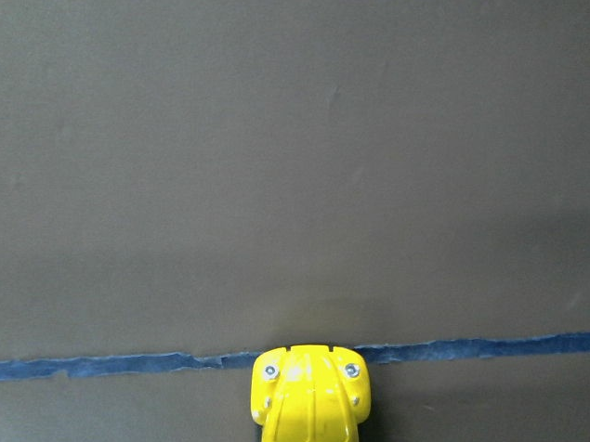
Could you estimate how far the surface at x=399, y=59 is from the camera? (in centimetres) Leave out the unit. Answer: 16.0
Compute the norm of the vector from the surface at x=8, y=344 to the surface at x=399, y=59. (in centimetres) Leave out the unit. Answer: 19.7
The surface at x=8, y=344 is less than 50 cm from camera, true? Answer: yep
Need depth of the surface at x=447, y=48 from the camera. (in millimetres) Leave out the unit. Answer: 159
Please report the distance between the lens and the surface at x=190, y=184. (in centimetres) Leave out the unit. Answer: 16.9
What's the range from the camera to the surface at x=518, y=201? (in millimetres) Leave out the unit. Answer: 172
